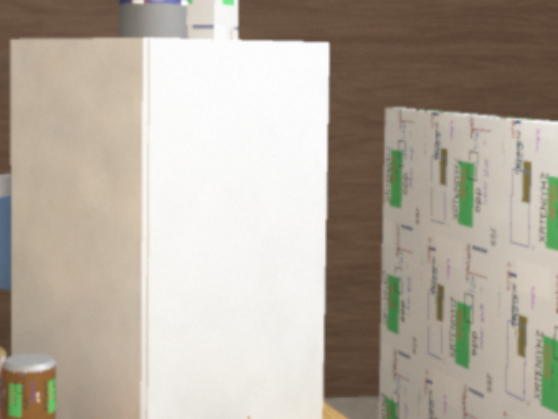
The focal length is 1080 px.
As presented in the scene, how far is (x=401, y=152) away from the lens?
153.0 cm

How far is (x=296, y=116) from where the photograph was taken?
1217 mm

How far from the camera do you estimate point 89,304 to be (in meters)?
1.131

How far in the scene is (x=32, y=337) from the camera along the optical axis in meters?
1.206

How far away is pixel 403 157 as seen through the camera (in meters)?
1.526
